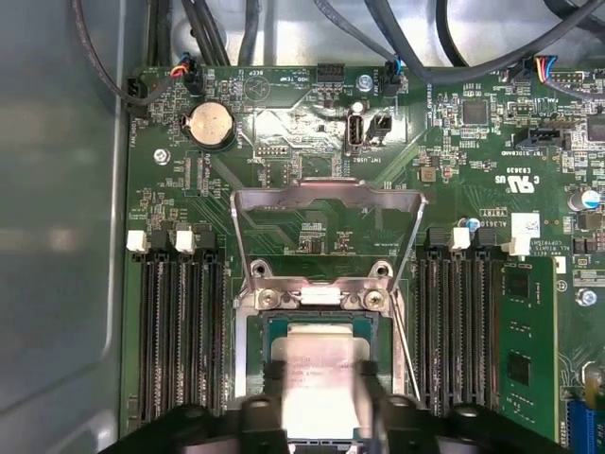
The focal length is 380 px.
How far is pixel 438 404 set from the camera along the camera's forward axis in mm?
165

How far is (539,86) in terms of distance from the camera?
175mm

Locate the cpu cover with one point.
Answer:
(326, 198)

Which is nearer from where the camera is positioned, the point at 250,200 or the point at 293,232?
the point at 250,200

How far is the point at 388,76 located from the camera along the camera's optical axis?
0.162 metres

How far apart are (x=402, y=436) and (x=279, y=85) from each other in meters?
0.150

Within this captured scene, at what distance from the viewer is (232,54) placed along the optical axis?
0.637 feet

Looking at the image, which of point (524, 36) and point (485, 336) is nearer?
point (485, 336)

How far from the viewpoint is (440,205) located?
172 mm

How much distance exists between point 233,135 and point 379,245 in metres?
0.084

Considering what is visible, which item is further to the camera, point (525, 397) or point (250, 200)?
point (525, 397)

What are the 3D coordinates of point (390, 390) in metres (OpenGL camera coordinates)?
(0.040, -0.071, -0.166)

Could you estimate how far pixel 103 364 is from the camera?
159 mm

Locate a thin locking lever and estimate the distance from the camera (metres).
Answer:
(410, 366), 0.166 metres

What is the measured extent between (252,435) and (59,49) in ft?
0.459

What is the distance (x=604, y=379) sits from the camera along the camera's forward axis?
0.164 m

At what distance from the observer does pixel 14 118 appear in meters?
0.110

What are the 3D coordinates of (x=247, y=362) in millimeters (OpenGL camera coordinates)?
(-24, -58, -167)

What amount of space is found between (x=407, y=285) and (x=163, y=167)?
0.125 m
